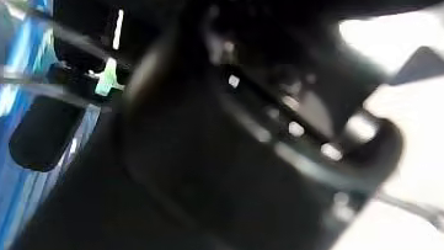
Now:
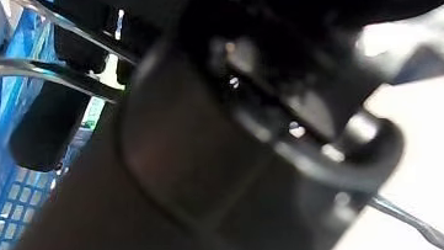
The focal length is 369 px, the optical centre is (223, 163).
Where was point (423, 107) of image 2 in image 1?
[414, 216]
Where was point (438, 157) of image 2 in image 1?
out of view
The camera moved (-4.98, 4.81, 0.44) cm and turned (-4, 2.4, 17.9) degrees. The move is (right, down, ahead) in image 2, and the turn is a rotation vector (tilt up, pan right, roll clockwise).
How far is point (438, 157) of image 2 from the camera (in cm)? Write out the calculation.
In image 1: out of view, so can't triangulate
Depth ≈ 74.5 cm
